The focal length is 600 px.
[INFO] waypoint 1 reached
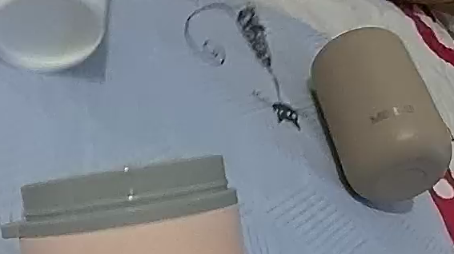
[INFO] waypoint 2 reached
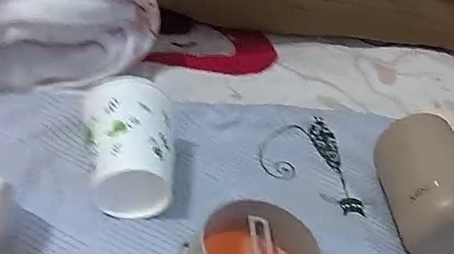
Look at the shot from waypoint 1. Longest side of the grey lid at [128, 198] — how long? approximately 5.0 cm
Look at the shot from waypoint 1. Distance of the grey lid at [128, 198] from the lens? approximately 13.9 cm
